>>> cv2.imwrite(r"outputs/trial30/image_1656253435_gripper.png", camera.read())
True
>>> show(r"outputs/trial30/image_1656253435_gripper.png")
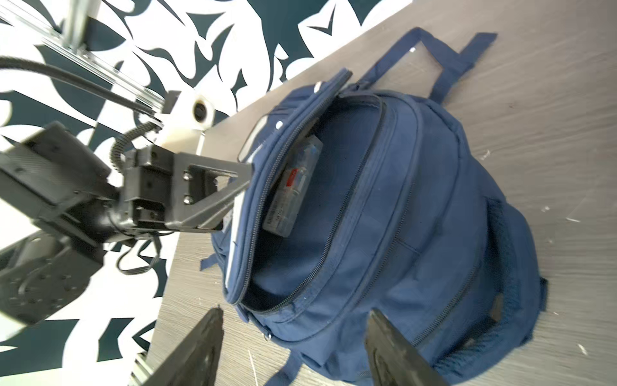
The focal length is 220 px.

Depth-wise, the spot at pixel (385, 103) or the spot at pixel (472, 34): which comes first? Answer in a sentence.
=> For the spot at pixel (385, 103) versus the spot at pixel (472, 34), closer to the camera is the spot at pixel (385, 103).
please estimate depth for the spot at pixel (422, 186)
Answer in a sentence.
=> Seen from the camera, the spot at pixel (422, 186) lies at a depth of 167 mm.
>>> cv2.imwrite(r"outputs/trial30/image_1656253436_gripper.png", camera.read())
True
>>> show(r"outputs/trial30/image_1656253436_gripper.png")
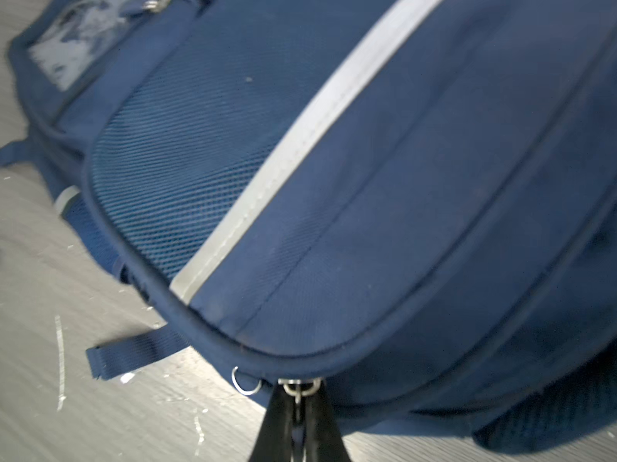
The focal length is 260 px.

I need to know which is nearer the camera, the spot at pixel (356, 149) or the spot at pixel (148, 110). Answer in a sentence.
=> The spot at pixel (356, 149) and the spot at pixel (148, 110) differ in depth, and the closer of them is the spot at pixel (356, 149).
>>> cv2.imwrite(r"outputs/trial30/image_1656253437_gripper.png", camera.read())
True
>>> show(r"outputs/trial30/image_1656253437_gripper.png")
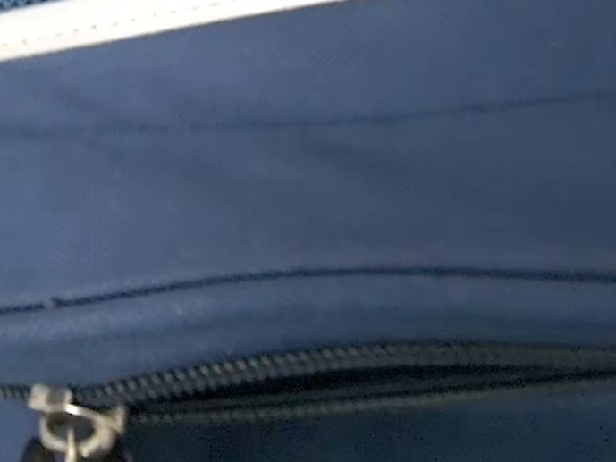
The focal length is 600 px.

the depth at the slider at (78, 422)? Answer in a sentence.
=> The slider at (78, 422) is at a depth of 88 mm.
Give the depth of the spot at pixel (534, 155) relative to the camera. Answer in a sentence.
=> The range from the camera to the spot at pixel (534, 155) is 110 mm.
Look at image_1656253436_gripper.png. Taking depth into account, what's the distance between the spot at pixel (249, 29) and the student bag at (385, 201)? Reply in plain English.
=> Straight-line distance, the spot at pixel (249, 29) to the student bag at (385, 201): 92 mm.
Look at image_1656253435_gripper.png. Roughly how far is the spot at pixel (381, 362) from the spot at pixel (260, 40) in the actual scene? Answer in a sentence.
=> Measured in 3D, the distance from the spot at pixel (381, 362) to the spot at pixel (260, 40) is 635 mm.
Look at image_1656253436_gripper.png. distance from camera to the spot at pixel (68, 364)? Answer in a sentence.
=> The camera is separated from the spot at pixel (68, 364) by 234 mm.
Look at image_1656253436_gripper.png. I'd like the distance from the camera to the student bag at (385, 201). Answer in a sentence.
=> Measured from the camera, the student bag at (385, 201) is 75 mm away.
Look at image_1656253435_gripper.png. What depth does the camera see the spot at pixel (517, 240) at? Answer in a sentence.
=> The spot at pixel (517, 240) appears at a camera distance of 164 mm.
